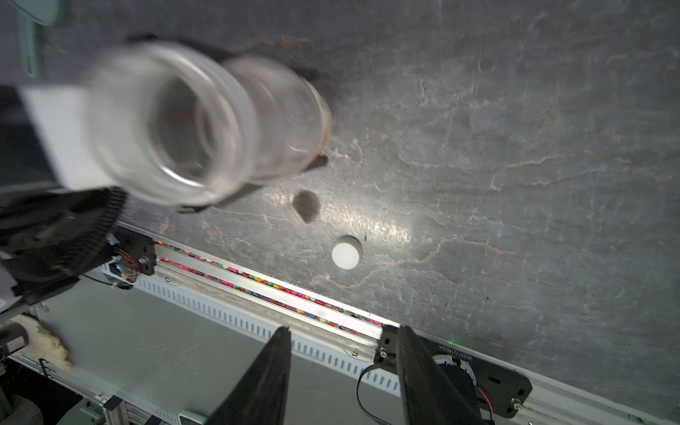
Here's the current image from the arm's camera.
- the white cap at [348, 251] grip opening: 3.8cm
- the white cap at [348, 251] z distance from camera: 30.8cm
